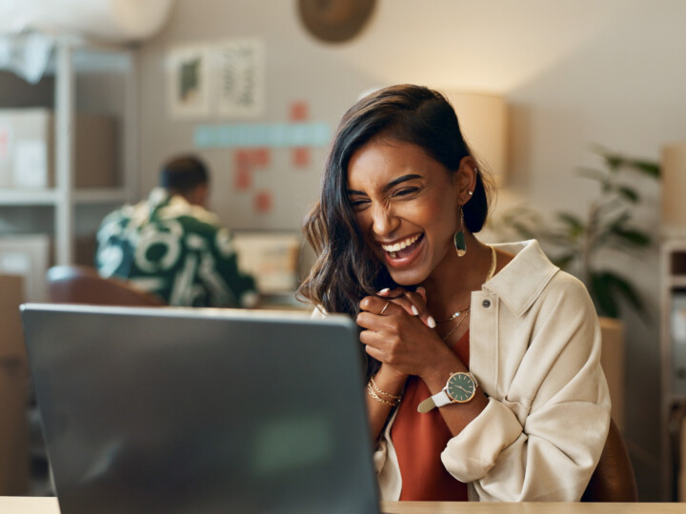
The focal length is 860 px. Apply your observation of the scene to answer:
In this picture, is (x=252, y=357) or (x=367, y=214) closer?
(x=252, y=357)

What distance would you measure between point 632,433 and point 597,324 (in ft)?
8.05

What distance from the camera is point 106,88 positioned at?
4.17 meters

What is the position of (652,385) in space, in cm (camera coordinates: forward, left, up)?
(341, -122, -51)

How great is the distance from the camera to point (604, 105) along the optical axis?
3.41 meters

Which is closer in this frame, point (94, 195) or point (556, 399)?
point (556, 399)

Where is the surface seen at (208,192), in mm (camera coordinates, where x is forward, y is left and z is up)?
(3740, 583, 278)

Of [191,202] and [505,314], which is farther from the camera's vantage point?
[191,202]

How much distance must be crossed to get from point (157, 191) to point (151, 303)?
743 mm

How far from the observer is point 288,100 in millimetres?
3859

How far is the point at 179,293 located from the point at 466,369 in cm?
198

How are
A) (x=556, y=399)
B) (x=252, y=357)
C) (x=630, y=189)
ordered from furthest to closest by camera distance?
(x=630, y=189) > (x=556, y=399) > (x=252, y=357)

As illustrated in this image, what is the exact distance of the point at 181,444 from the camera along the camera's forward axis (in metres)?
0.72

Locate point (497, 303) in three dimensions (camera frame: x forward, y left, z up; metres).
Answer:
(1.25, -0.22, -0.07)

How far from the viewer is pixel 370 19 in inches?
146

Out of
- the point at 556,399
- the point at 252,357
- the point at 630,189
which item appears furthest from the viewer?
the point at 630,189

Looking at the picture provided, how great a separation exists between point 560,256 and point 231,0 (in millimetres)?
1865

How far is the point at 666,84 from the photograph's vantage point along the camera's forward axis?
333 cm

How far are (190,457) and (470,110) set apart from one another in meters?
2.67

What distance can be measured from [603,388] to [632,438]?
8.17 ft

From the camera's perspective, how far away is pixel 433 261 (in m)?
1.24

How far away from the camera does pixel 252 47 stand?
12.8 ft

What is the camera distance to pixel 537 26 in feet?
11.4
